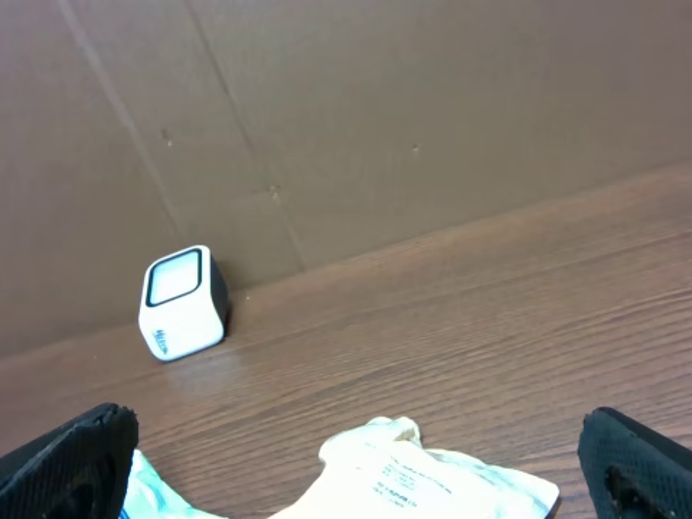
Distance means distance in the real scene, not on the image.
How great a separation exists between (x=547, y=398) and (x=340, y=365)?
0.18 metres

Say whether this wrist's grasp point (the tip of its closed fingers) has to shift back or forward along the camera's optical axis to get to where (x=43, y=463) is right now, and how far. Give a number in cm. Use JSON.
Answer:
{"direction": "back", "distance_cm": 2.4}

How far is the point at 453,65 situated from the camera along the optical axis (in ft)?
1.72

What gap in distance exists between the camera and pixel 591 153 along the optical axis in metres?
0.56

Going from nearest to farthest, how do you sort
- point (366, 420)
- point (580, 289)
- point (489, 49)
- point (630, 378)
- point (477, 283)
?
point (630, 378) → point (366, 420) → point (580, 289) → point (477, 283) → point (489, 49)

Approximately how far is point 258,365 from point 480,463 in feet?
0.86

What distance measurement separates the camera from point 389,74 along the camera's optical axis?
53.6 cm

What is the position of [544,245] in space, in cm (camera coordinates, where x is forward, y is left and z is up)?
(49.3, -21.2, 1.5)

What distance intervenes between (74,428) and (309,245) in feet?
1.86

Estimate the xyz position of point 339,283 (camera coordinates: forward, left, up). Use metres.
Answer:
(0.586, 0.007, -0.030)

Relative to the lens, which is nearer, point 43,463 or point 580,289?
point 43,463

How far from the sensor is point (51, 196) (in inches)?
25.33

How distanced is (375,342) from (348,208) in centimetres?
22.1

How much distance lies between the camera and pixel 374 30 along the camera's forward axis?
1.697 ft

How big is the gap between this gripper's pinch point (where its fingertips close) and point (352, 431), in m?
0.25

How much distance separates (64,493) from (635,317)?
38.7 cm

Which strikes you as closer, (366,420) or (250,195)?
(366,420)

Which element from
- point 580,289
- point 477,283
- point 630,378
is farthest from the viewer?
point 477,283

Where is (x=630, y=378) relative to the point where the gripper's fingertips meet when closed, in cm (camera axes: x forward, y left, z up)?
(21.3, -18.9, -4.6)

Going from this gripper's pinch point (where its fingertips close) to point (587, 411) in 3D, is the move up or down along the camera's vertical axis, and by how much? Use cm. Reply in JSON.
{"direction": "down", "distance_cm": 6.4}

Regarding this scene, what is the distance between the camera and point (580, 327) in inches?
14.40

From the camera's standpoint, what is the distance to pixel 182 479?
0.38 meters

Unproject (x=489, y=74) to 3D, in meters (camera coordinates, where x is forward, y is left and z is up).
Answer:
(0.527, -0.164, 0.212)

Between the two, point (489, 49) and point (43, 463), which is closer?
point (43, 463)

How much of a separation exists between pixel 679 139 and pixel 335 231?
435mm

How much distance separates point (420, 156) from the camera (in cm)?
57.5

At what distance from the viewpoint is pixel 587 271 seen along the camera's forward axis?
42.7cm
